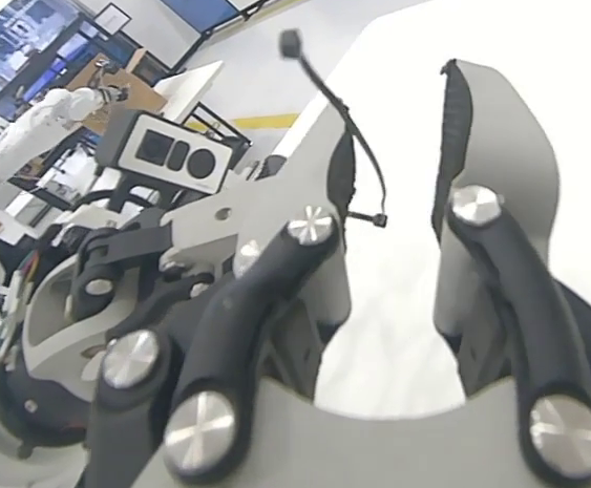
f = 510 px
Question: What's the range from the camera to the spot at pixel <377, 348>?
Answer: about 35.7 cm

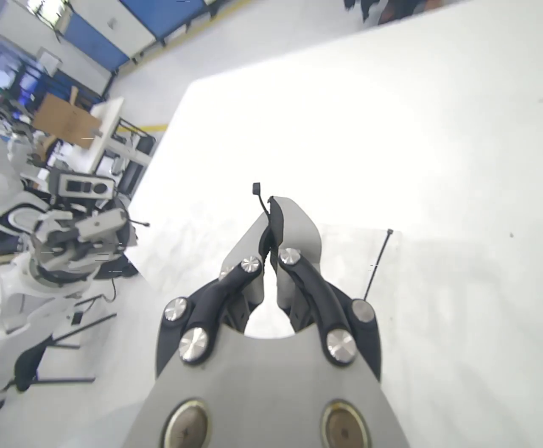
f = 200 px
Question: What's the range from the camera to the spot at pixel <332, 17>?
Answer: about 127.8 cm

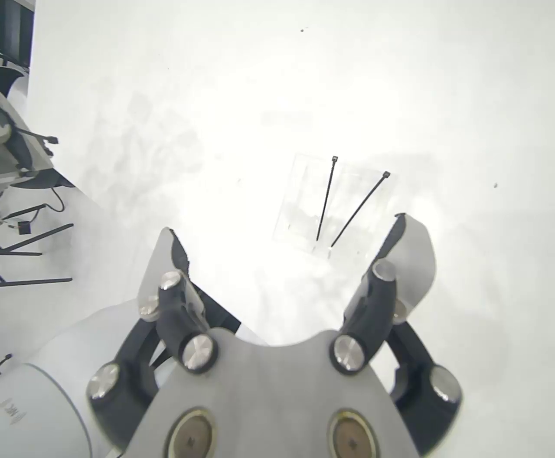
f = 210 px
Question: What's the range from the camera to the spot at pixel <286, 127>?
Answer: about 23.1 cm

